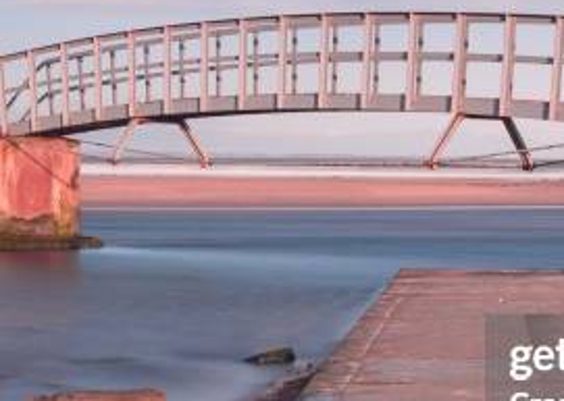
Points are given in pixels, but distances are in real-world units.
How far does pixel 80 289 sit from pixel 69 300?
6.15 feet

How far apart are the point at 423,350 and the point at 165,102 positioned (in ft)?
51.4

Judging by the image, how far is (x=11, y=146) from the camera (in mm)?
29938

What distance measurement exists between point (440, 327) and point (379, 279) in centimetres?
1570

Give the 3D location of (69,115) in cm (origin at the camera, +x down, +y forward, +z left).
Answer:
(-169, 2878, 419)

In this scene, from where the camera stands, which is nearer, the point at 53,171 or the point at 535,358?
the point at 535,358

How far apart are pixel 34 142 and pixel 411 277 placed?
12.9m

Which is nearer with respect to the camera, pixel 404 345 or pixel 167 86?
pixel 404 345

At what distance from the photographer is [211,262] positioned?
3352 cm

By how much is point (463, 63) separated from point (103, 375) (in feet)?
29.6

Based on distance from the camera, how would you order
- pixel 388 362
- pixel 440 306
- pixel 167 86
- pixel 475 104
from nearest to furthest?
1. pixel 388 362
2. pixel 440 306
3. pixel 475 104
4. pixel 167 86

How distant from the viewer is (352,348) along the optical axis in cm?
1116

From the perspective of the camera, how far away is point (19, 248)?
100.0ft

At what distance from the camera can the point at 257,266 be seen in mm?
32074

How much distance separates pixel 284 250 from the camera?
40.3 metres

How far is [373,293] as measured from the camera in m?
24.7

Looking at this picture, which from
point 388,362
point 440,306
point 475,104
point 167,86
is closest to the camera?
point 388,362

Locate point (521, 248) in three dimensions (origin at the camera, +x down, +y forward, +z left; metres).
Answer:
(1.47, 43.74, -7.35)

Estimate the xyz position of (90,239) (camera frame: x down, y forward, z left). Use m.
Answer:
(0.94, 34.49, 4.54)

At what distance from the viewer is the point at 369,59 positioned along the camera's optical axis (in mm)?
22563

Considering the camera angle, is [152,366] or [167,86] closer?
[152,366]

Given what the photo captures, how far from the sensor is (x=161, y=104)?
2630 centimetres

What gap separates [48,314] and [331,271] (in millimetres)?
11382
